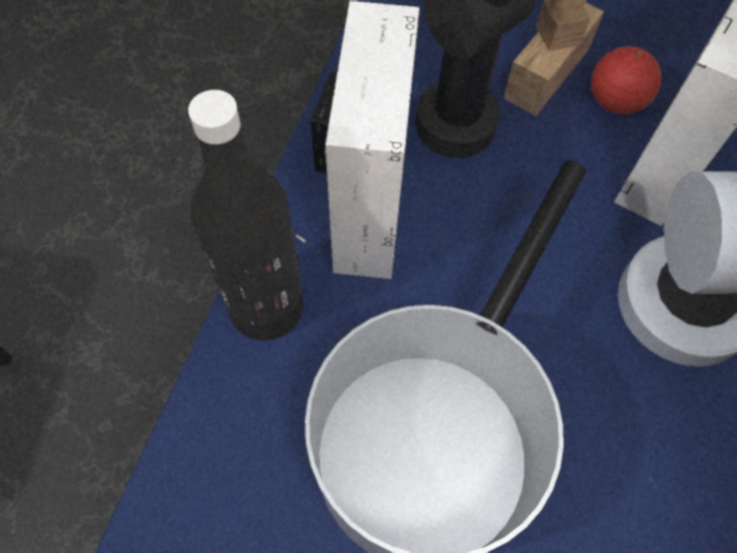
Question: Which is the more distant of the bottle at (243,226) and the block at (561,31)?
Answer: the block

Question: I want to know how far the block at (561,31) is from the bottle at (243,226). Use m.
Answer: 0.461 meters

Question: Is the pot at (441,417) less than 1.4 meters away from where the picture was taken?
Answer: yes

Question: Estimate the camera's range to the box at (370,136). Use m.
Answer: 0.543 meters

Question: Is the spot at (506,61) more than 2 meters from where the picture was taken?
Answer: no

